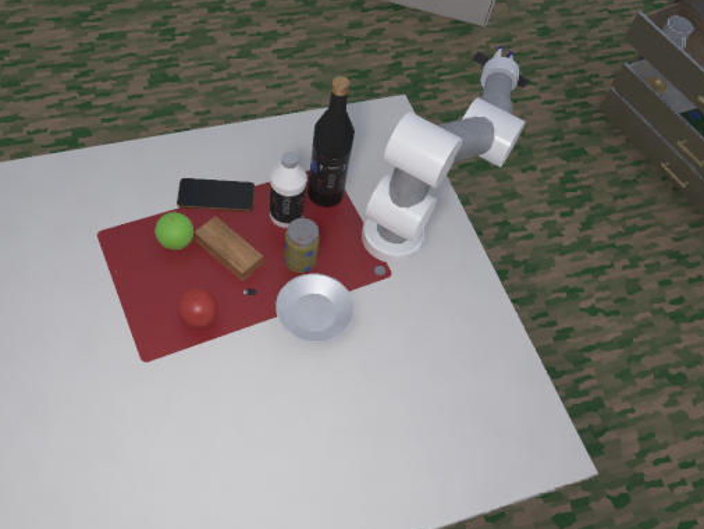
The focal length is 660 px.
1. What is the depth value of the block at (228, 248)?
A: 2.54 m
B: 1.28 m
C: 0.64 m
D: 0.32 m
B: 1.28 m
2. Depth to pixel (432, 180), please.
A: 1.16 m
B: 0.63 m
A: 1.16 m
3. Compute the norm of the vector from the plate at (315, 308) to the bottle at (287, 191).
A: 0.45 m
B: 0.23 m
B: 0.23 m
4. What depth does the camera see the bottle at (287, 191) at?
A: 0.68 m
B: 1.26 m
B: 1.26 m
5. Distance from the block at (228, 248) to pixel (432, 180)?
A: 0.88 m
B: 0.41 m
B: 0.41 m
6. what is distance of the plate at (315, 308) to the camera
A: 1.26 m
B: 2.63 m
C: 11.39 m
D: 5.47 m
A: 1.26 m
